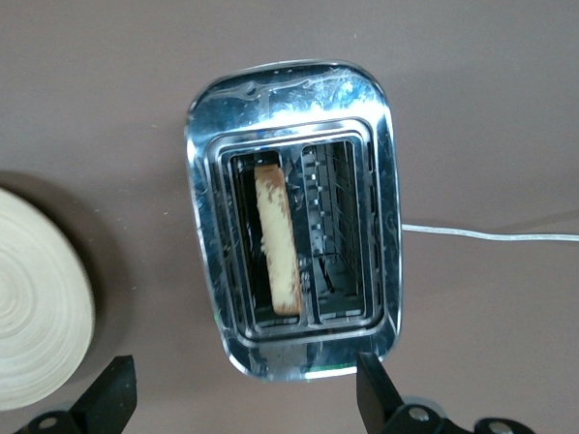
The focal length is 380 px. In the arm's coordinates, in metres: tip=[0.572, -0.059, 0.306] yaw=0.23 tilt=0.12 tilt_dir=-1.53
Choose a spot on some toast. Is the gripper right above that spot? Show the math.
Toast: pixel (278, 241)
Spot straight below the gripper: (259, 259)
Gap right in the picture ~ 0.015 m
Gap up in the picture ~ 0.027 m
Picture right, in the arm's axes = (cos(yaw), sin(yaw)) = (cos(0.23), sin(0.23)) = (0.974, 0.228)
Picture up, in the arm's axes = (-sin(yaw), cos(yaw)) = (-0.228, 0.974)
Move = gap right * picture right + gap up * picture up = 0.015 * (0.974, 0.228) + 0.027 * (-0.228, 0.974) = (0.008, 0.030) m
Goal = tip + move = (0.572, -0.059) + (0.008, 0.030) = (0.580, -0.029) m
Length of the move = sqrt(0.008**2 + 0.030**2) = 0.031 m
Lined up (within 0.02 m)? 0.031 >= 0.02, so no
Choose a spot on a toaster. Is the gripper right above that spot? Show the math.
Toaster: pixel (293, 86)
Spot straight below the gripper: (259, 259)
Gap right in the picture ~ 0.026 m
Gap up in the picture ~ 0.128 m
Picture right, in the arm's axes = (cos(yaw), sin(yaw)) = (cos(0.23), sin(0.23)) = (0.974, 0.228)
Picture up, in the arm's axes = (-sin(yaw), cos(yaw)) = (-0.228, 0.974)
Move = gap right * picture right + gap up * picture up = 0.026 * (0.974, 0.228) + 0.128 * (-0.228, 0.974) = (-0.004, 0.131) m
Goal = tip + move = (0.572, -0.059) + (-0.004, 0.131) = (0.568, 0.072) m
Length of the move = sqrt((-0.004)**2 + 0.131**2) = 0.131 m
Lined up (within 0.02 m)? 0.131 >= 0.02, so no
